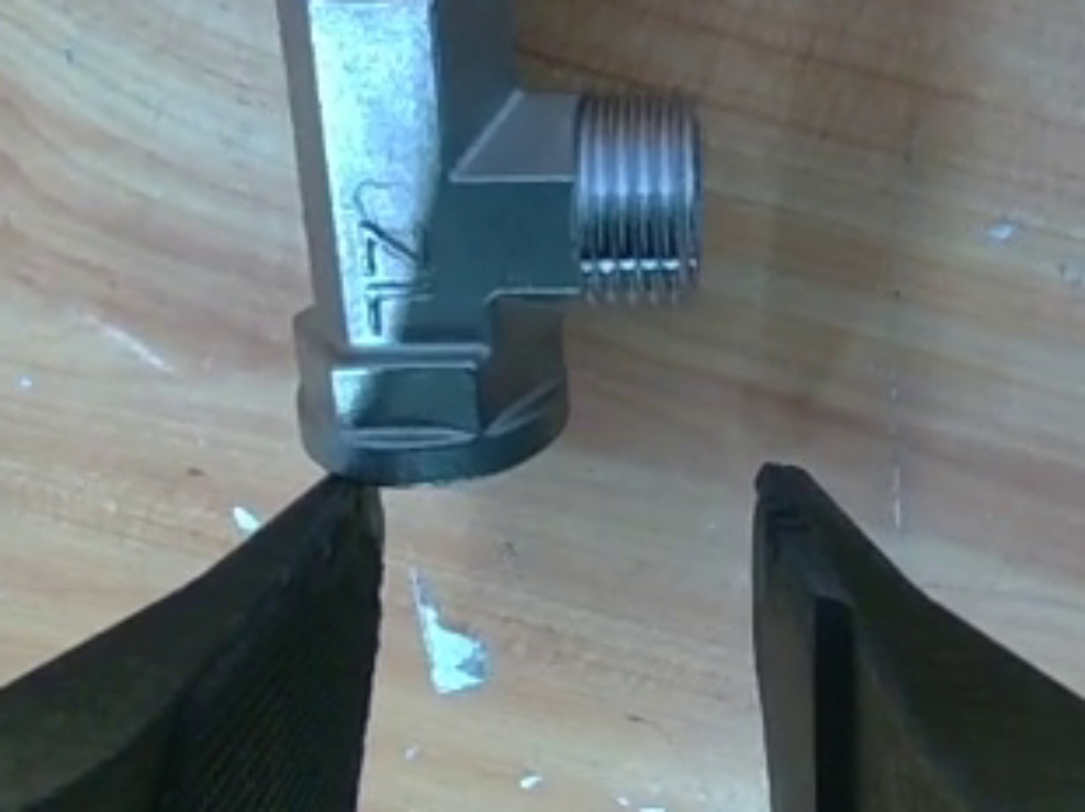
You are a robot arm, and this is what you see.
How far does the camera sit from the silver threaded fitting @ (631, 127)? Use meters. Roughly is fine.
It's about 0.13m away.
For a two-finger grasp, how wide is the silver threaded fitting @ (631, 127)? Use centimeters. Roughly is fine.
My estimate is 1cm.
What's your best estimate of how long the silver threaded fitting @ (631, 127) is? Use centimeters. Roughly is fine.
That's around 2cm.
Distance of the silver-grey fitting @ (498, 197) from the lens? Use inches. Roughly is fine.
Estimated at 5in.
